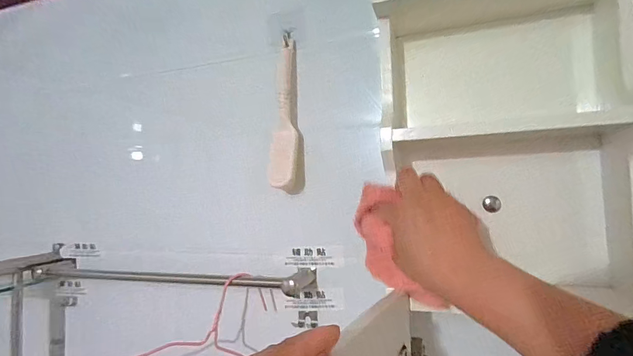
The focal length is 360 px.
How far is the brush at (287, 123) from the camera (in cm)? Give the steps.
Edge pixels: (294, 40), (281, 189)
True size across the line of sight: about 21.0 cm
Size in the image = sqrt((294 - 281)^2 + (189 - 40)^2) = 150 px
Depth = focal length * true size / size in the image = 360 * 21.0 / 150 = 50.4 cm
